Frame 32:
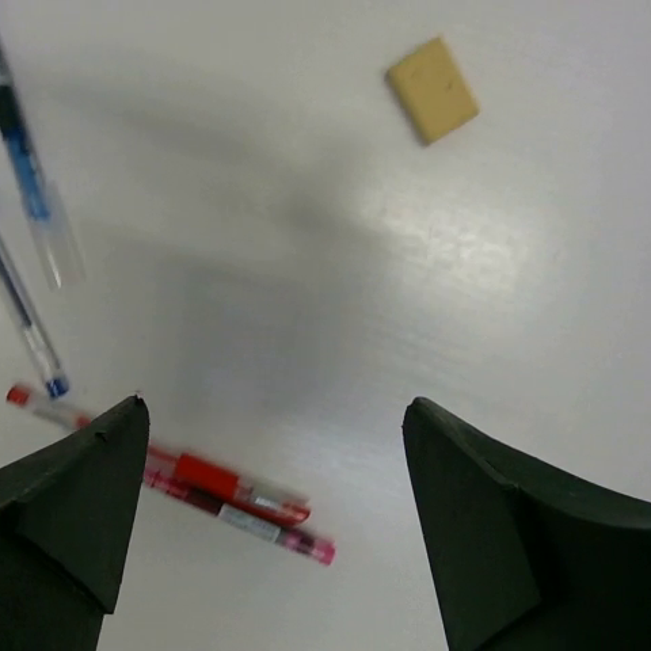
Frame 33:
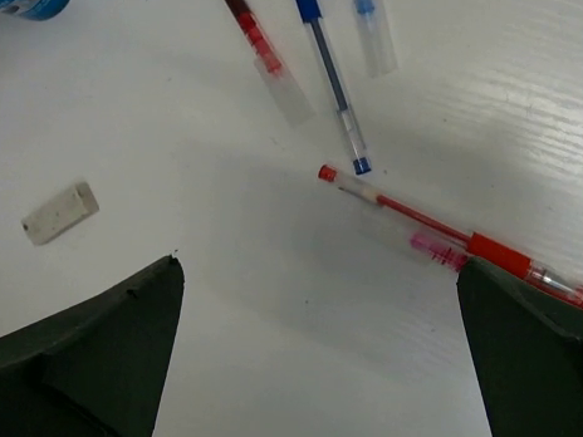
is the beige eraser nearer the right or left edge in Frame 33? left
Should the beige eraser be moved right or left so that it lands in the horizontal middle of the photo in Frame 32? left
